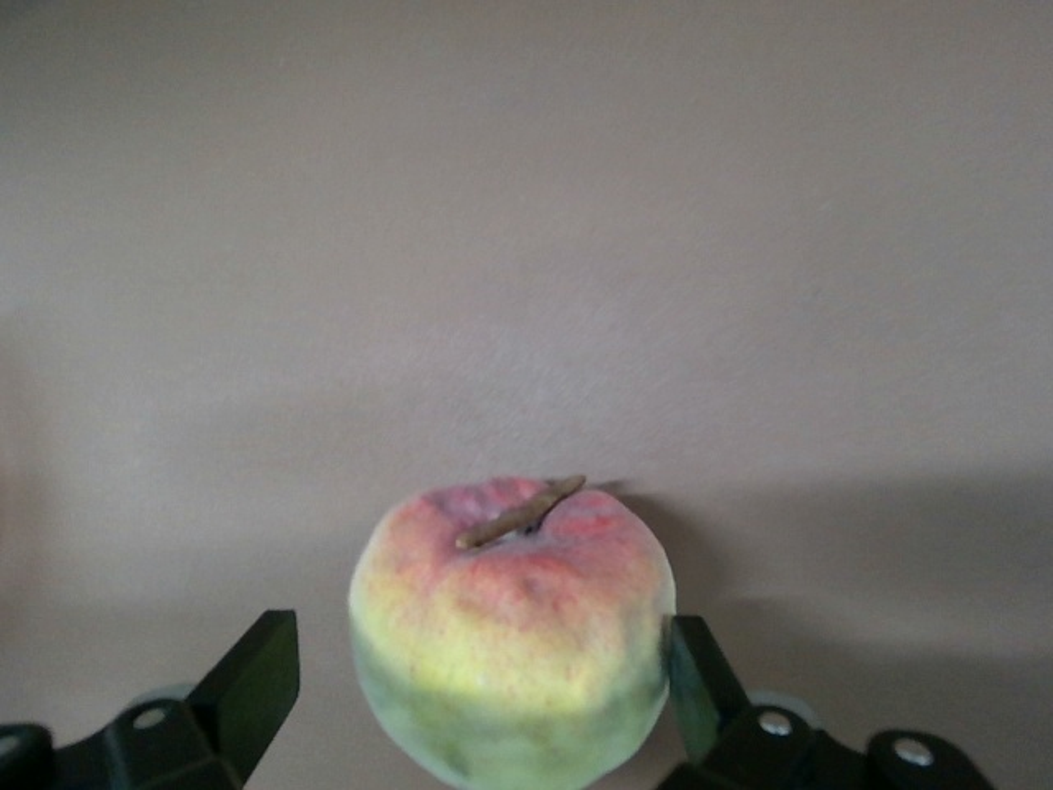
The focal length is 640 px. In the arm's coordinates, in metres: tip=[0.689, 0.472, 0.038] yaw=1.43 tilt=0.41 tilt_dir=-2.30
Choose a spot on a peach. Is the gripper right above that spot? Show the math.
Peach: at (510, 634)
Where the gripper would land: (488, 629)
Offset right in the image ≈ 0.018 m
Offset up in the image ≈ 0.008 m
Image right, in the arm's axes = (cos(yaw), sin(yaw)) = (cos(1.43), sin(1.43)) = (0.140, 0.990)
Image up, in the arm's axes = (-sin(yaw), cos(yaw)) = (-0.990, 0.140)
Move = offset right · image right + offset up · image up = 0.018 · (0.140, 0.990) + 0.008 · (-0.990, 0.140) = (-0.005, 0.019) m
Goal = tip + move = (0.689, 0.472) + (-0.005, 0.019) = (0.684, 0.491) m
Distance to move = √((-0.005)² + 0.019²) = 0.01965 m
Lined up (within 0.02 m)? 0.01965 < 0.02, so yes
